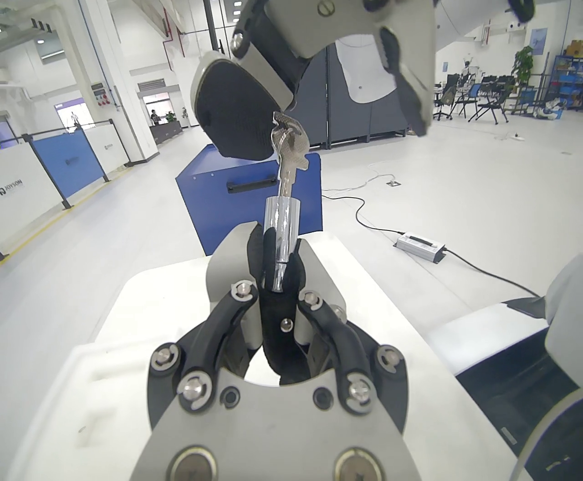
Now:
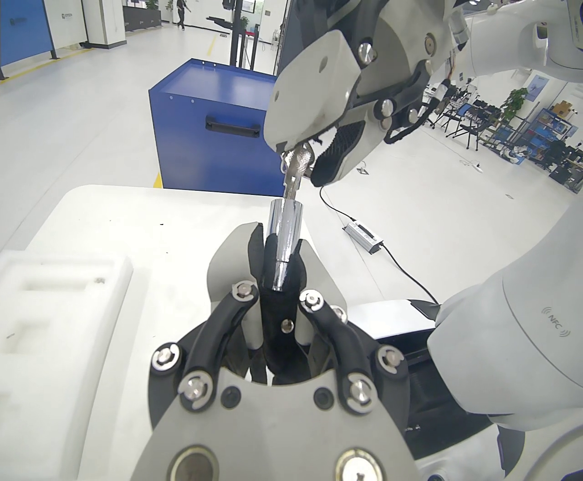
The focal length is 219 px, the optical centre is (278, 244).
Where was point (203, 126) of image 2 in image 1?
[226, 192]
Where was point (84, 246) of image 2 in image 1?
[144, 327]
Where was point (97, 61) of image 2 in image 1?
[140, 174]
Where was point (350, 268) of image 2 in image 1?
[418, 285]
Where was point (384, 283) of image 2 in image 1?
[465, 292]
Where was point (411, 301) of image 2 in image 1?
[508, 303]
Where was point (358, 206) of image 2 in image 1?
[402, 219]
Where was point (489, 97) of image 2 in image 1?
[495, 69]
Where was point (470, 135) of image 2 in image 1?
[493, 111]
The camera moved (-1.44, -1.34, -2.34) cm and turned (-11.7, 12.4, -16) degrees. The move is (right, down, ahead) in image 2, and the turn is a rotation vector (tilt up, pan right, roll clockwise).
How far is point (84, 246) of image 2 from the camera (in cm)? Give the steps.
In image 1: (144, 327)
Lens distortion: too large to triangulate
Estimated depth ~ 40.9 cm
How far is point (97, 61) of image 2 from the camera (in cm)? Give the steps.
In image 1: (140, 174)
Lens distortion: too large to triangulate
Estimated depth ~ 346.1 cm
